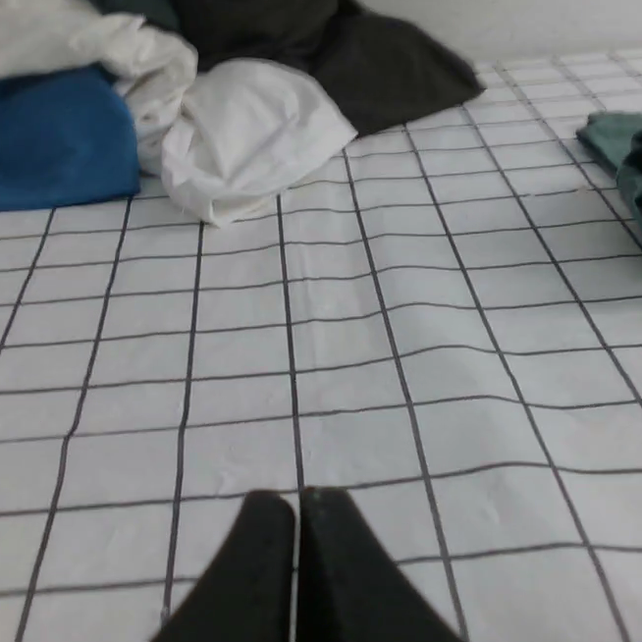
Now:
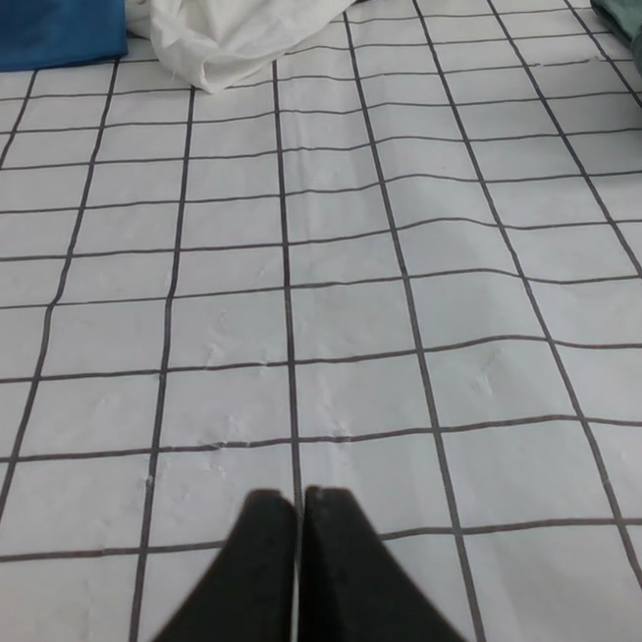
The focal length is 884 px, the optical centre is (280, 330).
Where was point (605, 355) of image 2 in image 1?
[607, 480]
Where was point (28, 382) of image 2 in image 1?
[45, 513]
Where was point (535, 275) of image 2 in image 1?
[535, 401]
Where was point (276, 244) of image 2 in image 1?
[284, 373]
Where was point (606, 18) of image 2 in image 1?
[591, 149]
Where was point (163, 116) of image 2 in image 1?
[174, 249]
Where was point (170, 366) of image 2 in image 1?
[183, 495]
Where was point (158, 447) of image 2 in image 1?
[172, 577]
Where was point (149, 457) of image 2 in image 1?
[164, 589]
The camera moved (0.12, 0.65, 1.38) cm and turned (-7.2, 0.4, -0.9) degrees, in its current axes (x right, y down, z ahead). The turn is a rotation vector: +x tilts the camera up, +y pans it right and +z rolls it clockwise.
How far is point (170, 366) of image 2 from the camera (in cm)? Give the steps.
In image 1: (183, 495)
Lens distortion: small
Without the rotation = (183, 495) rotated by (7.2, -0.4, 0.9) degrees = (177, 381)
Parallax in y = 381 − 366 = 15 px
Pixels from centre = 381 − 330 = 51 px
Depth = (focal length × move down − pixels from centre × move ahead) / parallax = (884 × 0.65 − 51 × 1.38) / 15 = (574.6 − 70.38) / 15 = 504.22 / 15 = 33.6 cm
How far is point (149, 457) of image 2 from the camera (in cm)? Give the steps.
In image 1: (164, 589)
Lens distortion: small
Without the rotation = (164, 589) rotated by (7.2, -0.4, 0.9) degrees = (158, 470)
Parallax in y = 470 − 457 = 13 px
Pixels from centre = 470 − 330 = 140 px
Depth = (focal length × move down − pixels from centre × move ahead) / parallax = (884 × 0.65 − 140 × 1.38) / 13 = (574.6 − 193.2) / 13 = 381.4 / 13 = 29.3 cm
